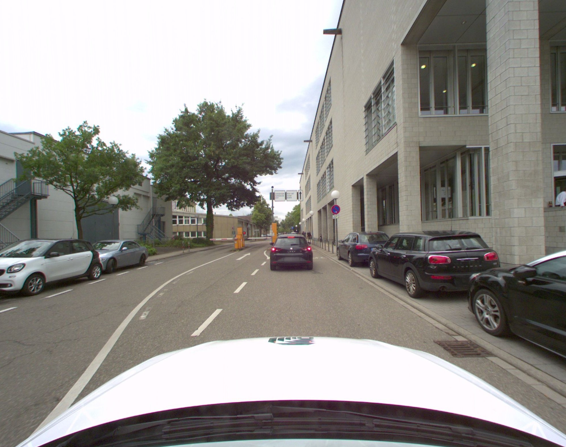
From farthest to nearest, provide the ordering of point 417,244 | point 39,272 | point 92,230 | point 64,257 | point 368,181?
point 92,230
point 368,181
point 64,257
point 39,272
point 417,244

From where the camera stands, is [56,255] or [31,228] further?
[31,228]

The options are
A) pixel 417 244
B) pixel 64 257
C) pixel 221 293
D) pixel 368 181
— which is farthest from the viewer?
pixel 368 181

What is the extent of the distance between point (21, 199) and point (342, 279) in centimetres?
2134

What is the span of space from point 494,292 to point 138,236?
34952mm

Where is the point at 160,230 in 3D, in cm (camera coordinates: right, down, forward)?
(-1579, 93, 3624)

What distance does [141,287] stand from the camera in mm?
8405

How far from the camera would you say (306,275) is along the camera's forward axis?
974 centimetres

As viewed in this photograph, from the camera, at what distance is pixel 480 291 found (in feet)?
13.3

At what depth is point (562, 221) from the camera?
10.3 meters

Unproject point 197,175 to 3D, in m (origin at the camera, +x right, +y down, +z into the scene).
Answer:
(-9.91, -5.47, 32.64)

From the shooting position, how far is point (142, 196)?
3397 centimetres

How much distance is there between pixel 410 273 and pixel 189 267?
33.0ft

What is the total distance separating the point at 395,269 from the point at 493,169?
3.21 metres

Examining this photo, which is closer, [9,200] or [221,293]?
[221,293]

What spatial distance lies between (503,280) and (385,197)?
1945 cm

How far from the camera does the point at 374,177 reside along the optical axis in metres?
16.9

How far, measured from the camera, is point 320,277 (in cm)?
932

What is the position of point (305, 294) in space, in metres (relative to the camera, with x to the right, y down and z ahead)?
(0.57, 1.75, 6.84)

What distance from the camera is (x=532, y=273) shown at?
308 cm

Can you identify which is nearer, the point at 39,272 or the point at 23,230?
the point at 39,272

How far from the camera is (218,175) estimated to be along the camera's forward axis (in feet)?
114

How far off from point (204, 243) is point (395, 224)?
24129mm
